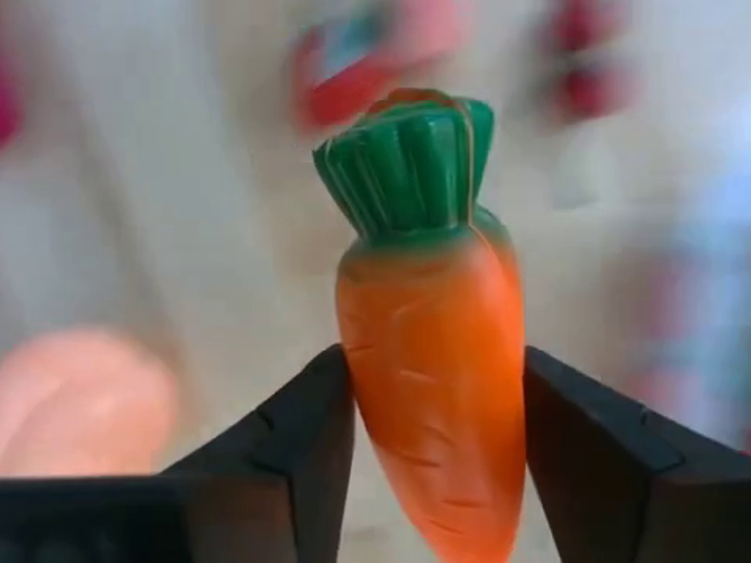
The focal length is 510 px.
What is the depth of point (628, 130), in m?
0.216
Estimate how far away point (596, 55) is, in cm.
21.3
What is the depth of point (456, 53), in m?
0.202
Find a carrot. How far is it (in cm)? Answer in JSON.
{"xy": [429, 294], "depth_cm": 8.9}
